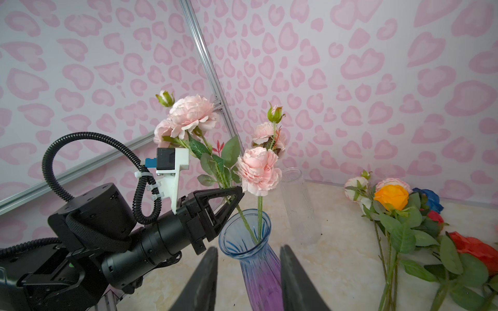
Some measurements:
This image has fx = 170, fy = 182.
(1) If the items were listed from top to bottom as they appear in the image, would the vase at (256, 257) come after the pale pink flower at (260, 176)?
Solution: yes
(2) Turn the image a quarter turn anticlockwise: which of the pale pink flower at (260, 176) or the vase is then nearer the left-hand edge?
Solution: the pale pink flower
